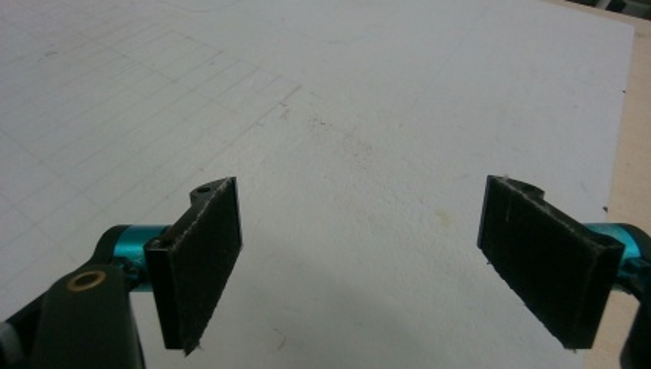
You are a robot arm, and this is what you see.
<question>Where along the depth axis is pixel 363,185, counting from the camera?
[A] 7.2 inches
[B] 4.2 inches</question>
<answer>[A] 7.2 inches</answer>
<question>How far apart are pixel 421,65 and pixel 321,128 in real space, point to point?
[A] 4.2 inches
[B] 8.1 inches
[C] 2.2 inches</question>
<answer>[A] 4.2 inches</answer>
<question>depth check: pixel 470,320 vs pixel 364,96, which is farther
[A] pixel 364,96
[B] pixel 470,320</question>
<answer>[A] pixel 364,96</answer>
<question>How long would a straight line from pixel 470,320 to pixel 363,185 be?
[A] 3.2 inches
[B] 10.0 inches
[C] 1.9 inches
[D] 5.7 inches</question>
<answer>[A] 3.2 inches</answer>
<question>Any idea how far pixel 576,46 is from pixel 330,303?
[A] 23.5 inches
[B] 45.8 inches
[C] 12.1 inches</question>
<answer>[C] 12.1 inches</answer>
<question>pixel 321,128 vs pixel 576,46, which is further away
[A] pixel 576,46
[B] pixel 321,128</question>
<answer>[A] pixel 576,46</answer>
<question>what is distance of pixel 421,65 to the camera
[A] 5.0 inches
[B] 7.2 inches
[C] 10.2 inches
[D] 3.5 inches</question>
<answer>[C] 10.2 inches</answer>
<question>quick q: pixel 330,303 under 2.7 inches from the cam?
[A] No
[B] Yes</question>
<answer>[A] No</answer>
